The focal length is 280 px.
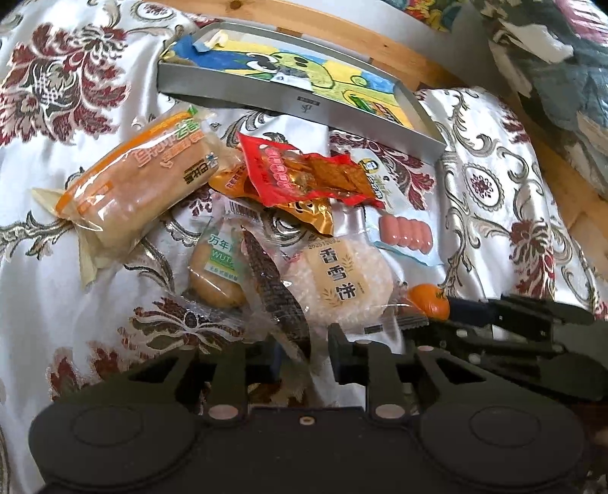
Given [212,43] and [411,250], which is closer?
[411,250]

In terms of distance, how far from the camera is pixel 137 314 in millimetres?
139

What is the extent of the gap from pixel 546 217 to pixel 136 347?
0.413 m

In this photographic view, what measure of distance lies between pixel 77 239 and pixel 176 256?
7.4 cm

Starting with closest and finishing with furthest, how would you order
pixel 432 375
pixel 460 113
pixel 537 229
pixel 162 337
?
pixel 432 375 → pixel 162 337 → pixel 537 229 → pixel 460 113

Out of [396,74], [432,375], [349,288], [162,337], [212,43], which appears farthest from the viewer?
[396,74]

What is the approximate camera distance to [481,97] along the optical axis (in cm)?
38.6

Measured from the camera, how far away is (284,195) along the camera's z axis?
196 mm

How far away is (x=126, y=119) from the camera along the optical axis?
0.187m

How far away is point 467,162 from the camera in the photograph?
0.347 metres

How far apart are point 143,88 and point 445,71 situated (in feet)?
1.868

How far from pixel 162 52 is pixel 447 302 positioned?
36.2cm

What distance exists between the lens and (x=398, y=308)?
18.3cm

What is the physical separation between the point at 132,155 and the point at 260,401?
153mm

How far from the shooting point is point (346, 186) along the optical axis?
23.8 centimetres

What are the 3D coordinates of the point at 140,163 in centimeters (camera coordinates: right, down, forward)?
(-9.6, -5.7, 13.7)

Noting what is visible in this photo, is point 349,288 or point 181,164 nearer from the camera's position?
point 181,164

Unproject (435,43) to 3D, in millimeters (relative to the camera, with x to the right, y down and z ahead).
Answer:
(291, -493, 451)

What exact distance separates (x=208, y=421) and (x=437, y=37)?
736mm

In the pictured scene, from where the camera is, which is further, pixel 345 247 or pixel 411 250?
pixel 411 250

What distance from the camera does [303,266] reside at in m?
0.191

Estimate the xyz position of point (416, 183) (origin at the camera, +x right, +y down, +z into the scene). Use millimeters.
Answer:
(125, -90, 300)

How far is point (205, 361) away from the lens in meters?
0.087
